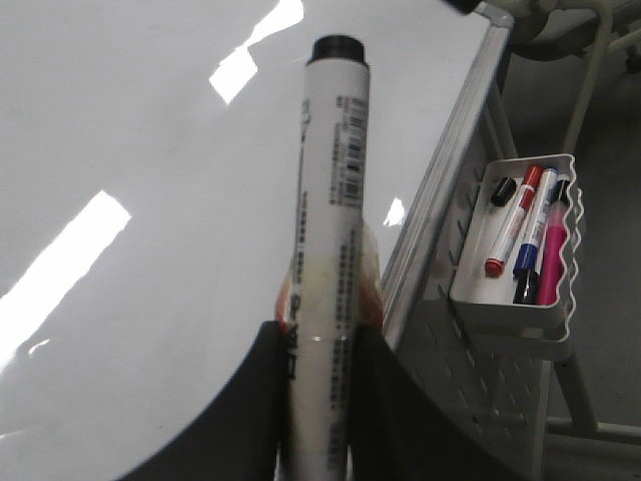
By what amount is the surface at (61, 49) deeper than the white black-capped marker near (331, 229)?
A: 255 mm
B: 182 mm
B

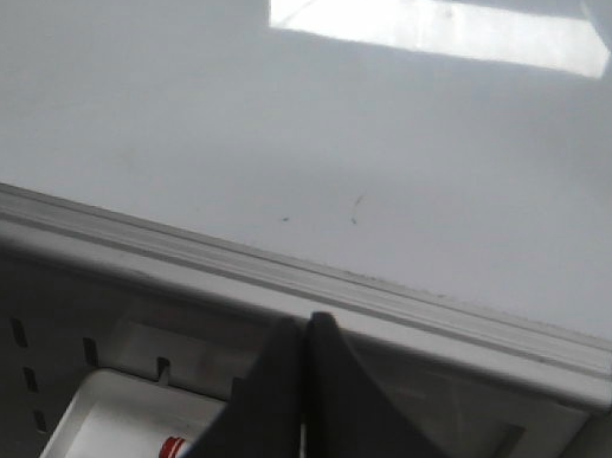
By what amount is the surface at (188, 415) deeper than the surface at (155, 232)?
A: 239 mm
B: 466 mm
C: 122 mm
C

